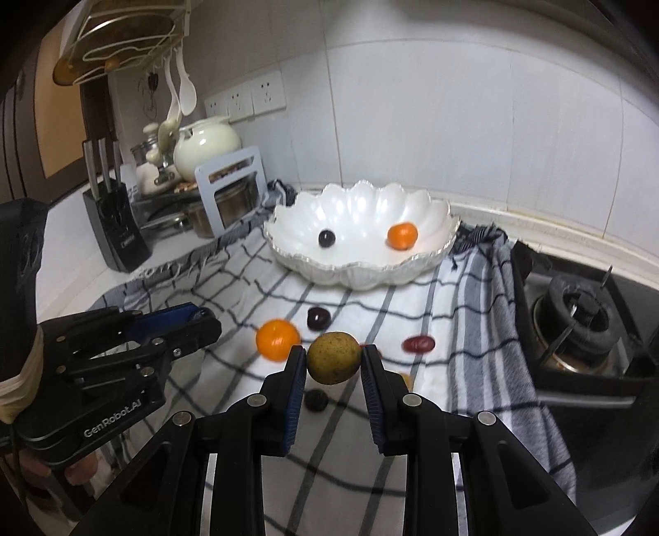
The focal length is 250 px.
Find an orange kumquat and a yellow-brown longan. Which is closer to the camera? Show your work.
Orange kumquat: at (276, 339), depth ≈ 23.6 cm
Yellow-brown longan: at (333, 358), depth ≈ 11.1 cm
Compare the depths: 11.1 < 23.6
Closer: yellow-brown longan
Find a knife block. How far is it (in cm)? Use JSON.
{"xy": [117, 230], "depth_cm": 41.4}
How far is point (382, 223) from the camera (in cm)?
44.5
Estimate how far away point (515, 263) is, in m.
0.253
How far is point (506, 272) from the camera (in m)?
0.249
